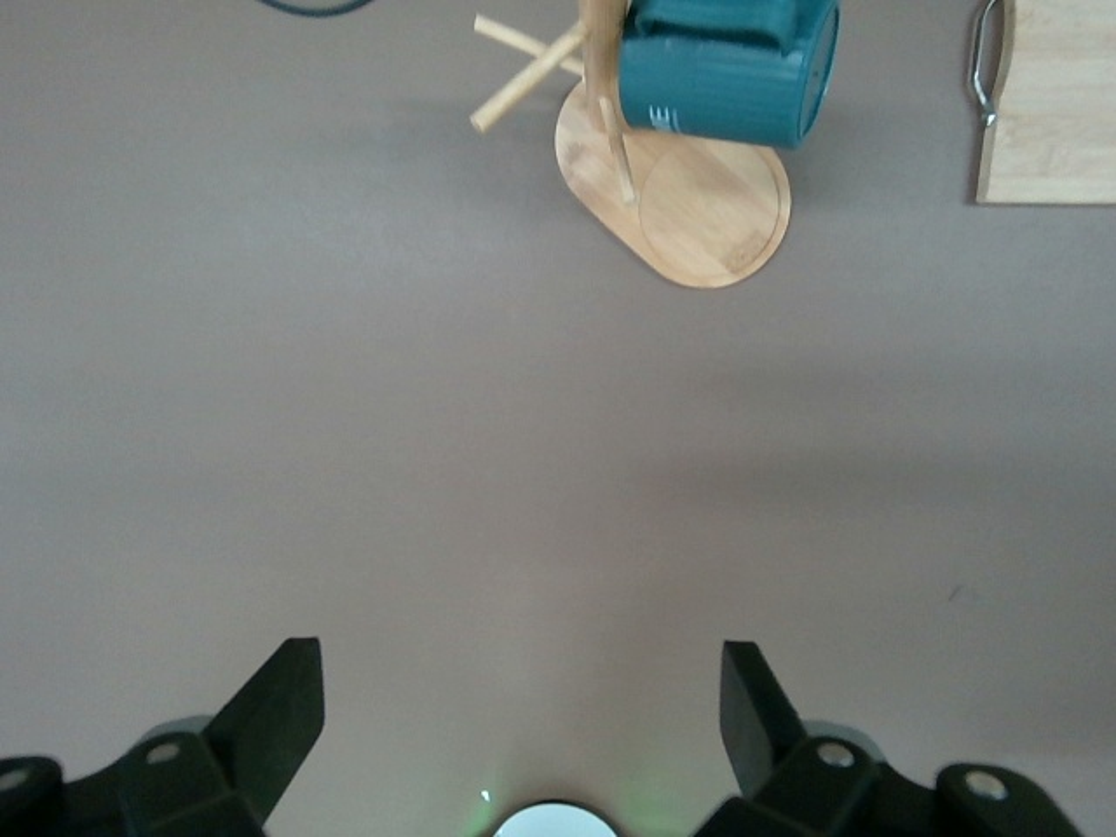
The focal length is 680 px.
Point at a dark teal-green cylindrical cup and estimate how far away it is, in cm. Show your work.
Location: (738, 70)
Opposite edges: (619, 74), (829, 74)
Span in pixels = 829 - 619 = 210 px
Physical span ≈ 11.0 cm
Depth = focal length × physical span / span in pixels = 680 × 11.0 / 210 = 35.6 cm
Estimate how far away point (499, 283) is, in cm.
60.6
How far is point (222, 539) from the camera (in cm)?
67.0
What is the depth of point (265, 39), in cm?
57.3
